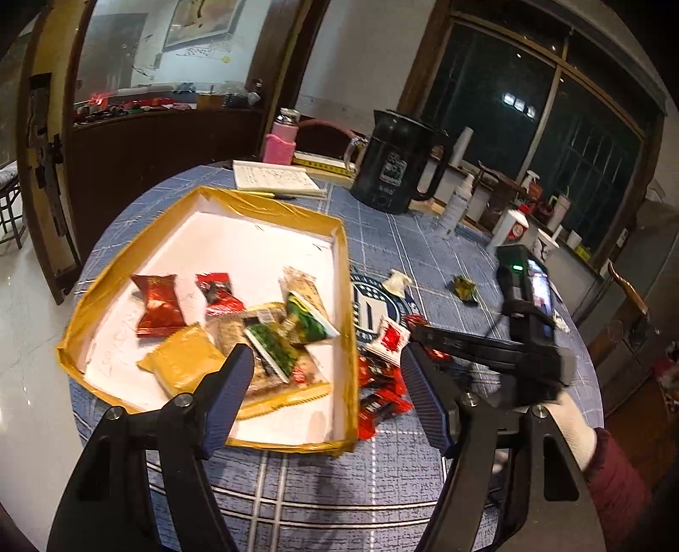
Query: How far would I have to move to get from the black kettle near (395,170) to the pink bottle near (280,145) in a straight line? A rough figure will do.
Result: A straight line from the black kettle near (395,170) to the pink bottle near (280,145) would be 13 inches long.
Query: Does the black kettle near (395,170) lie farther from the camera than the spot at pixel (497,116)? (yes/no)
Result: no
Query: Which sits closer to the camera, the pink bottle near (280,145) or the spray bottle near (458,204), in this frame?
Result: The pink bottle near (280,145) and the spray bottle near (458,204) differ in depth, and the closer of them is the spray bottle.
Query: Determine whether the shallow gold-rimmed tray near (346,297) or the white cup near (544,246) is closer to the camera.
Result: Comparing how far the shallow gold-rimmed tray near (346,297) and the white cup near (544,246) are from the camera, the nearer is the shallow gold-rimmed tray.
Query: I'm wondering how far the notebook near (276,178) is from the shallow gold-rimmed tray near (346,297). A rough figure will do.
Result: The segment joining the shallow gold-rimmed tray near (346,297) and the notebook near (276,178) has a length of 16 inches.
